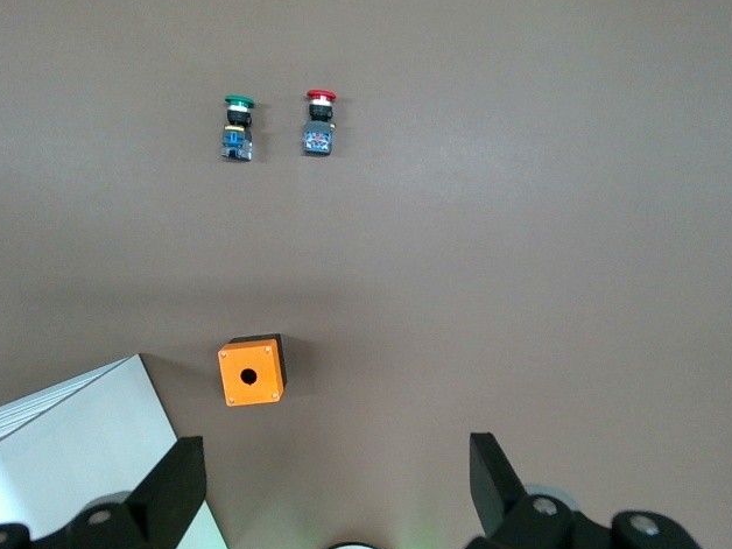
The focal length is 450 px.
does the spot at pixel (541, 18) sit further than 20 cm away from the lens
yes

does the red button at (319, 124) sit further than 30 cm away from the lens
yes

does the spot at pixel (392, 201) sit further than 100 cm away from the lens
no

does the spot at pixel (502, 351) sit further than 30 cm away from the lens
yes

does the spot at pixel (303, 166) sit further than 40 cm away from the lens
yes

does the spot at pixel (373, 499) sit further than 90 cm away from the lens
no

